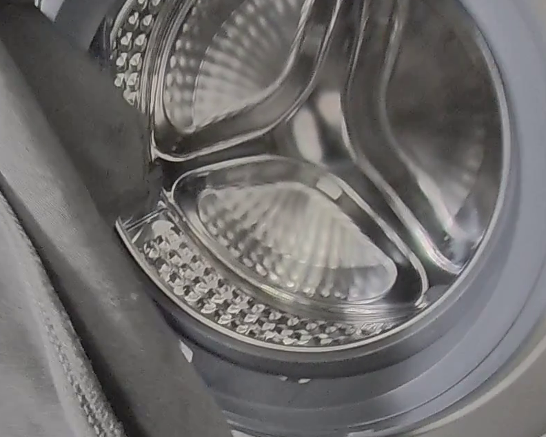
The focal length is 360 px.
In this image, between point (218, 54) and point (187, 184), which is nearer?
point (218, 54)

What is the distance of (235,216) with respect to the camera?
0.536 metres

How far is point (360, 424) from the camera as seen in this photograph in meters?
0.195

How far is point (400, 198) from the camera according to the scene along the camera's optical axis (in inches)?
17.28

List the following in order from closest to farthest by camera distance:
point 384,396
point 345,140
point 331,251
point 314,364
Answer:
1. point 384,396
2. point 314,364
3. point 345,140
4. point 331,251

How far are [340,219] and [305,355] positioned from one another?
229mm

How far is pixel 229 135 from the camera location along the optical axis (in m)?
0.487

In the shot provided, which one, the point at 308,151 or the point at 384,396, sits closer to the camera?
the point at 384,396

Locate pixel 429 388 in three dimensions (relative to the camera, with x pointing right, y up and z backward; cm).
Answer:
(8.6, -8.2, -17.6)

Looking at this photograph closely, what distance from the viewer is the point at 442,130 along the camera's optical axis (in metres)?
0.416

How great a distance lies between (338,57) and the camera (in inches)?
16.01

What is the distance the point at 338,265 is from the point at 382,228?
0.256 ft

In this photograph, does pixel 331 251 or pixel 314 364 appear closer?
pixel 314 364

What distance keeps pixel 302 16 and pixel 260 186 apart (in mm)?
217

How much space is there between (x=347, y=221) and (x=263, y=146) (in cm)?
14.1

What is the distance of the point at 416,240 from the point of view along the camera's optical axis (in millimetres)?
450

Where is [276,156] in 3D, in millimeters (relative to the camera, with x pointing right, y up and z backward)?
(6, 78, -474)

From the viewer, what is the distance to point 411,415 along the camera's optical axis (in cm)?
18.1

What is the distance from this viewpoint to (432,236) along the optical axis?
17.47 inches

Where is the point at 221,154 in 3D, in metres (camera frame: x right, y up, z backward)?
(-0.067, 0.090, -0.503)

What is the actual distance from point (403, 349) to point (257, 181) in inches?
12.51

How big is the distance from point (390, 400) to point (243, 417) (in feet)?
0.344

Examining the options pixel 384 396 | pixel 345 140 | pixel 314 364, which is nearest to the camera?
pixel 384 396
